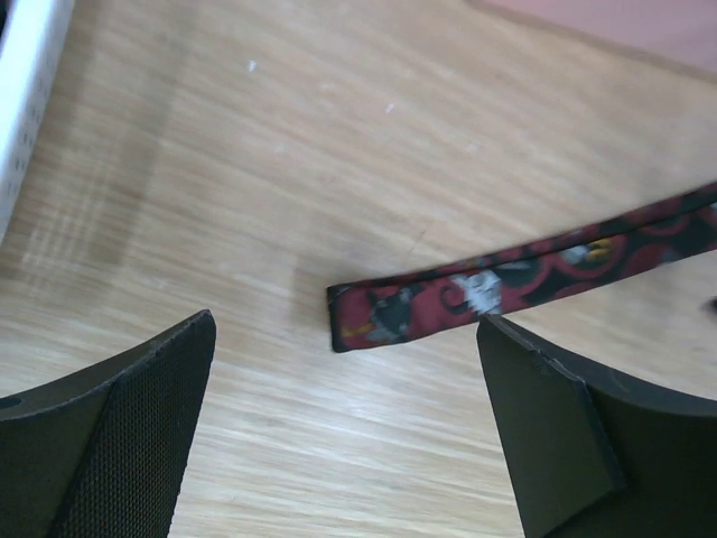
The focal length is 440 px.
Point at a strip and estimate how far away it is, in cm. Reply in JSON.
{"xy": [399, 308], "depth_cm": 24.3}
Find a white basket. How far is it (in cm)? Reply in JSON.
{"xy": [36, 25], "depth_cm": 13.3}
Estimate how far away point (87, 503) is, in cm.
7.9
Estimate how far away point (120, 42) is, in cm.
21.7
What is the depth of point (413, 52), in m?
0.27
